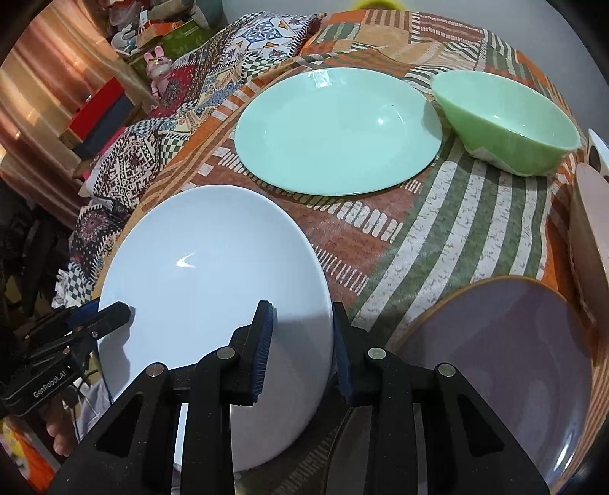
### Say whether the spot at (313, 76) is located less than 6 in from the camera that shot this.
no

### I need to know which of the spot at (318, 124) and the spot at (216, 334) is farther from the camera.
My answer is the spot at (318, 124).

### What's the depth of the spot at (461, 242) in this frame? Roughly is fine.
Somewhere near 4 in.

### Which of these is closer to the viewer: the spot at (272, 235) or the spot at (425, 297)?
The spot at (425, 297), I think.

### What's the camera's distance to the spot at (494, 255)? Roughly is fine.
Estimated at 4 in.

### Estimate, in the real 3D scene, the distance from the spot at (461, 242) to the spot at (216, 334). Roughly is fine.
~6 in

